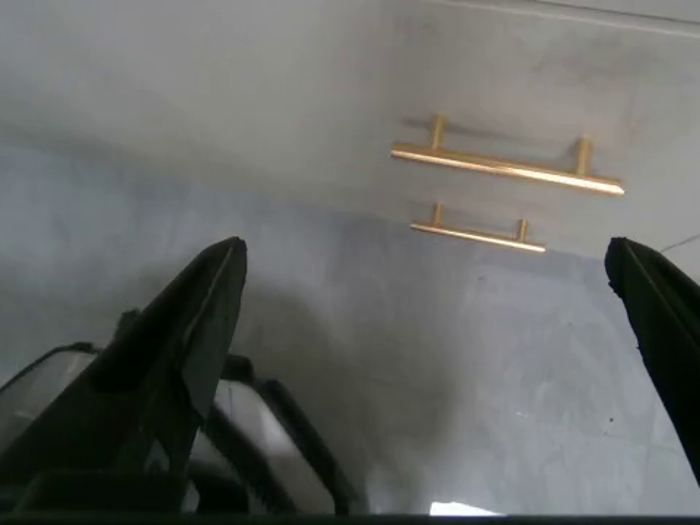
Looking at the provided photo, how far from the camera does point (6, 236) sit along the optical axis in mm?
867

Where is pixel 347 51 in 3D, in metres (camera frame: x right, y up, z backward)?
(-0.001, 0.132, -0.299)

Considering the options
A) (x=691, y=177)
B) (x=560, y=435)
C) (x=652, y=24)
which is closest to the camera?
(x=652, y=24)

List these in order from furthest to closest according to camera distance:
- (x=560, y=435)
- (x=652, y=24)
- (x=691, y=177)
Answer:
(x=560, y=435) → (x=691, y=177) → (x=652, y=24)

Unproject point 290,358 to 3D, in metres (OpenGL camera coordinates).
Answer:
(-0.086, -0.143, -0.724)

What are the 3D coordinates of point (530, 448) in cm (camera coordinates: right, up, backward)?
(24.8, -25.7, -63.4)

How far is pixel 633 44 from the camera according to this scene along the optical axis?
9.13 inches

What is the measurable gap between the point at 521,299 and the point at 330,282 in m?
0.280

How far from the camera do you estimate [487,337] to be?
66.4cm

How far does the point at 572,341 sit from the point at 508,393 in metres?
0.115

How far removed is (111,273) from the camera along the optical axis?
2.651ft

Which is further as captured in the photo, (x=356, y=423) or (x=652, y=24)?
(x=356, y=423)

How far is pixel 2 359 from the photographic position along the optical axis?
82.7 cm

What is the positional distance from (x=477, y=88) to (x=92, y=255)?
732mm

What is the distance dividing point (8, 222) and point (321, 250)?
0.562 meters

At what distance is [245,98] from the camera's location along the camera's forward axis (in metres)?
0.389

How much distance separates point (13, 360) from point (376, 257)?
24.33 inches

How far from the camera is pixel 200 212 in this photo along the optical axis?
2.593 ft

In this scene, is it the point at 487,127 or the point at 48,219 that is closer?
the point at 487,127

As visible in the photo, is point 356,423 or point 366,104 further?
point 356,423

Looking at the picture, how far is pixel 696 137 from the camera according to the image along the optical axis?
0.288 m

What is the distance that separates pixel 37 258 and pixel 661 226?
0.921 metres

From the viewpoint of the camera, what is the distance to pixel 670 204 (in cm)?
38.6
